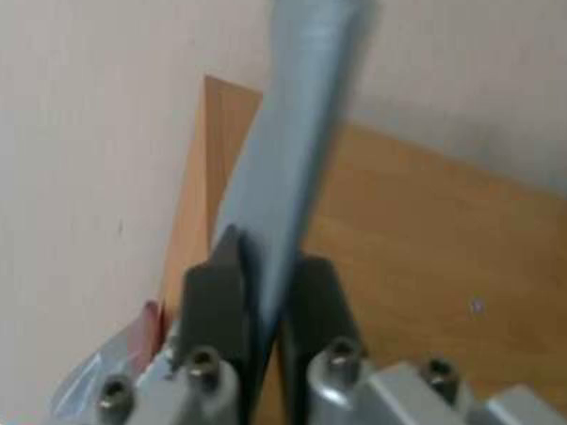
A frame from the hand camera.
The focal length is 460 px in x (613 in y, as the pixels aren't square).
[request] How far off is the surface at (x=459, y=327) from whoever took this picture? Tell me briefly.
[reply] The camera is 24.7 cm from the surface at (x=459, y=327).
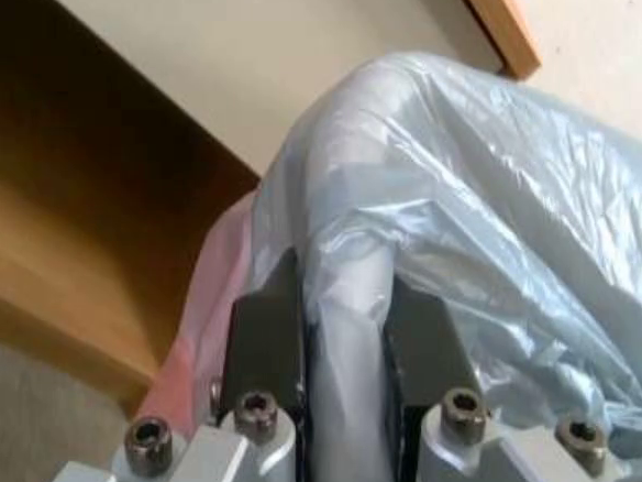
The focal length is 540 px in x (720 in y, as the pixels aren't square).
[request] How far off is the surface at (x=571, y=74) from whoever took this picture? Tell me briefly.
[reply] The camera is 78.4 cm from the surface at (x=571, y=74).
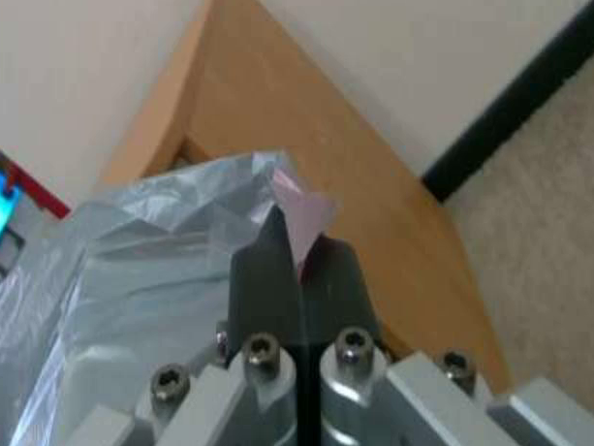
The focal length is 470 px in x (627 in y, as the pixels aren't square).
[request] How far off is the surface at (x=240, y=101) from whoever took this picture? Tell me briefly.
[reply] The camera is 41.5 cm from the surface at (x=240, y=101).
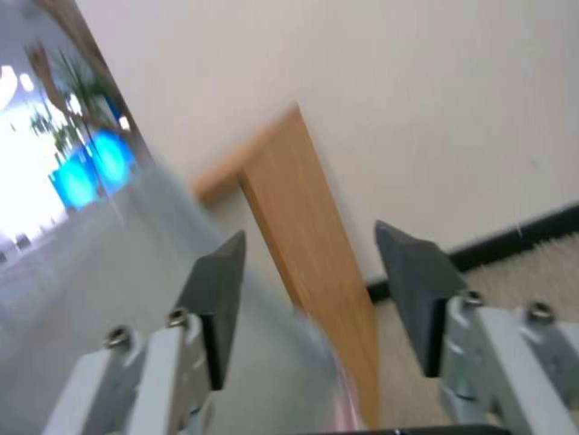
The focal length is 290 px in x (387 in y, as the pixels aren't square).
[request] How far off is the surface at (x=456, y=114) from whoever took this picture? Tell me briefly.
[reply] The camera is 61.9 cm from the surface at (x=456, y=114).
